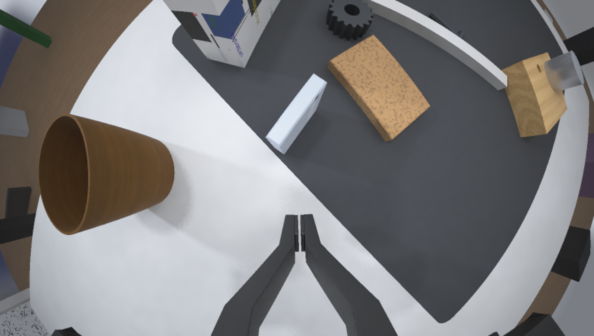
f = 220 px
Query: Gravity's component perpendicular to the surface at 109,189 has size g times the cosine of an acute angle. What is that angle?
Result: 90 degrees
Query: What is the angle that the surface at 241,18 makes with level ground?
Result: 90 degrees
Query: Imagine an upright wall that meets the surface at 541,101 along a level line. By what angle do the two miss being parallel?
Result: 88 degrees
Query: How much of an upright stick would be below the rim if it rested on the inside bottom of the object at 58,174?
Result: 8 cm
